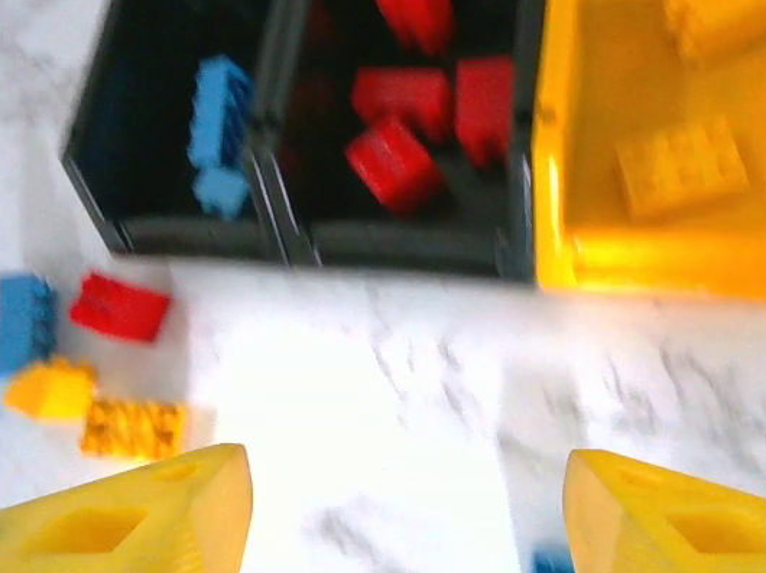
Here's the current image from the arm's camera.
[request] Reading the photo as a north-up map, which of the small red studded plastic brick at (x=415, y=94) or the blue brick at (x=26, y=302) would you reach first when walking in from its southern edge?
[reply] the blue brick
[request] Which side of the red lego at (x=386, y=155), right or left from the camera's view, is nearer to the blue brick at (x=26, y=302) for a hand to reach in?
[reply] left
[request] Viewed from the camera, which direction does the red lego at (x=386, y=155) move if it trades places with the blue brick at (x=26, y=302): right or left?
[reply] left
